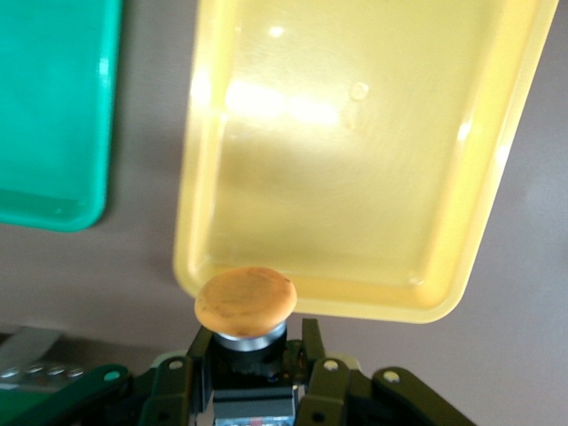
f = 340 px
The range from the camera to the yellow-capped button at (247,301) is five inches.
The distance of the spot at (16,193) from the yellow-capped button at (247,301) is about ten inches.
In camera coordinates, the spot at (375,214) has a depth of thirteen inches.
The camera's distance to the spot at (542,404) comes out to sixteen inches.
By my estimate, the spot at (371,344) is fourteen inches from the camera.
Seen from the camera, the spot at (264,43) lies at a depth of eleven inches.
